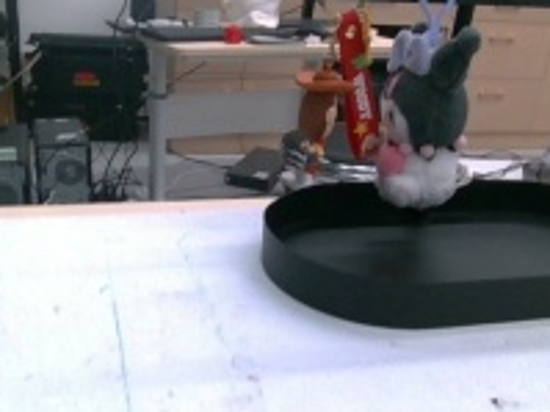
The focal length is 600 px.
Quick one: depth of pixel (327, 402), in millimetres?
Around 283 millimetres.
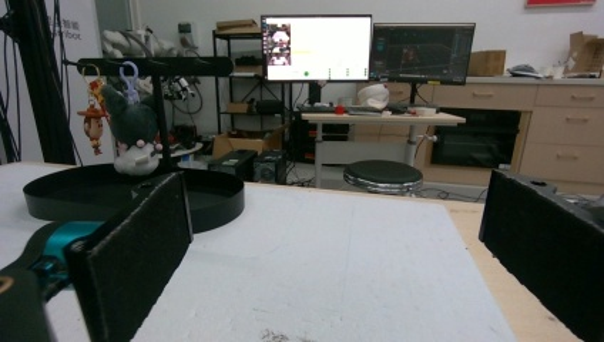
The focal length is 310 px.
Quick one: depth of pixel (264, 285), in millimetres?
Around 264 millimetres.
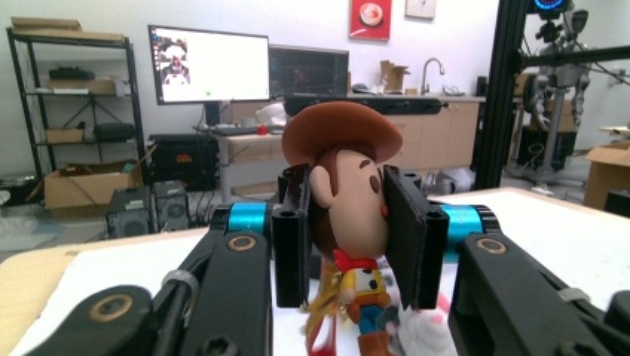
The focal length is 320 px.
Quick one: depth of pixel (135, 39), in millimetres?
Around 2631 millimetres.
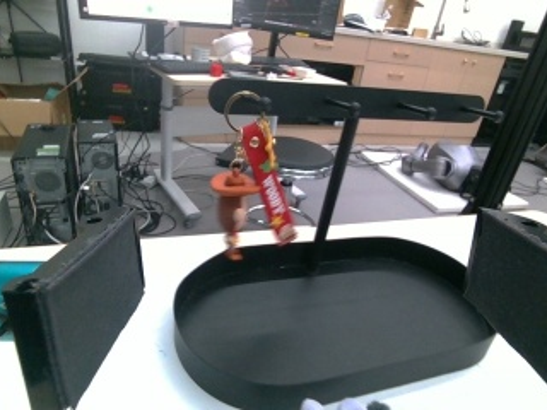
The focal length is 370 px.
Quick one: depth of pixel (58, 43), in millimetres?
Around 2329 millimetres.
